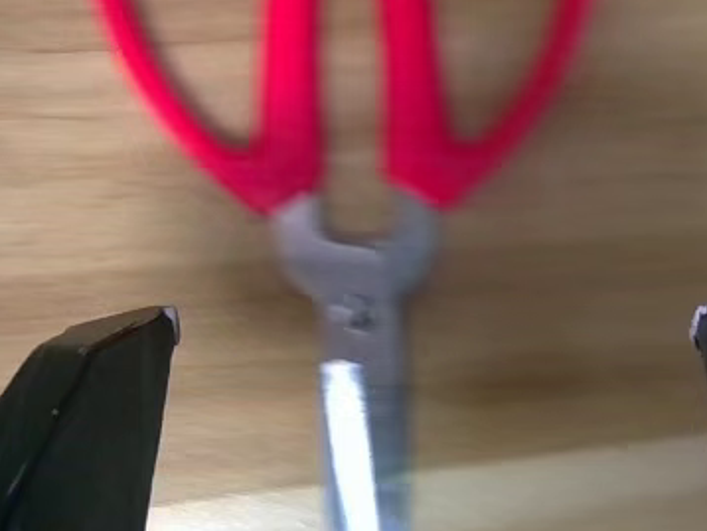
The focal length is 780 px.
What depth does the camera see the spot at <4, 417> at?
Looks like 7.1 centimeters.
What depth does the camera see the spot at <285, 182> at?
Looks like 13.6 centimeters.
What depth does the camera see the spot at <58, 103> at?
Looks like 14.4 centimeters.
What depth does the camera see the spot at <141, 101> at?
Looks like 14.3 centimeters.
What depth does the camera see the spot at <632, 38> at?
Looks like 14.2 centimeters.
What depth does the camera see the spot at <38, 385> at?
Looks like 7.4 centimeters.
